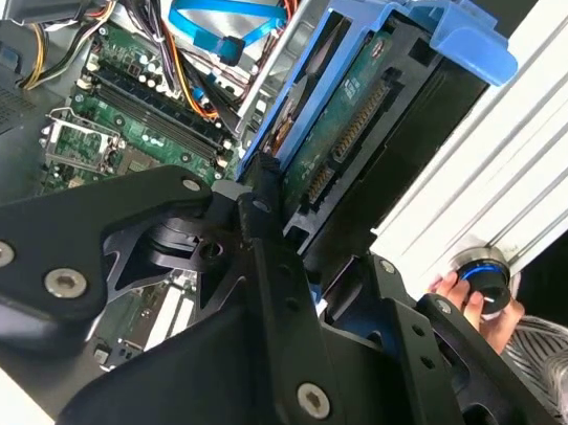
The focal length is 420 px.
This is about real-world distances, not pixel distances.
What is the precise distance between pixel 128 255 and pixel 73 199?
0.061 ft

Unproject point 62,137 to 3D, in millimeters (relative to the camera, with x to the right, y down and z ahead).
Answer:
(-232, -78, 428)

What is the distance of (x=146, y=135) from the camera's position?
41.9cm

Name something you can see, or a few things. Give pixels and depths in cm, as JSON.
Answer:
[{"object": "disk", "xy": [359, 117], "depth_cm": 11.3}]

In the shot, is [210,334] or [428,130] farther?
[428,130]

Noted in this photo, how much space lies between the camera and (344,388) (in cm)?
7.6

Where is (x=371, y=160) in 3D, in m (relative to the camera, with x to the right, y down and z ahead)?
(0.024, -0.014, 0.114)

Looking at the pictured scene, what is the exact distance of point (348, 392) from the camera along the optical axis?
75 millimetres

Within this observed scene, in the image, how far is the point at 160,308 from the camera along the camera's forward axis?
18.95 inches

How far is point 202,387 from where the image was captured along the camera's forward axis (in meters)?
0.06

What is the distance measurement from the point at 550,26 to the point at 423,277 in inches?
11.69

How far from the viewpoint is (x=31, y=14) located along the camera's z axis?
262mm

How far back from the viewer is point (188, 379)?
6.4 cm

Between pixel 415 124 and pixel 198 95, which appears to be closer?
pixel 415 124

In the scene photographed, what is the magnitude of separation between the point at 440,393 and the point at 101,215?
0.07m

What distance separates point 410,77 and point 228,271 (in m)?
0.07

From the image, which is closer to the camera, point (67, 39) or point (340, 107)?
point (340, 107)

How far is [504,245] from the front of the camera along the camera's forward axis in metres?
0.50
